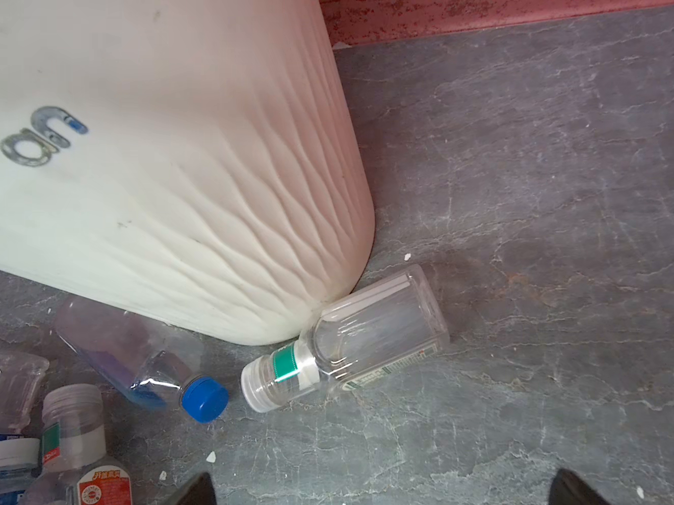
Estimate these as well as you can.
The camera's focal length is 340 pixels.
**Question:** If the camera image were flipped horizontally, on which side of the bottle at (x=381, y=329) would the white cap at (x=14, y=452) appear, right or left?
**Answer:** right

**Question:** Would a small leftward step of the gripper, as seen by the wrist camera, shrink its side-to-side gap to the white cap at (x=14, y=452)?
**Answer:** yes

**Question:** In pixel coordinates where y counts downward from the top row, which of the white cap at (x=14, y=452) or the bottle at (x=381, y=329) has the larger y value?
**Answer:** the white cap

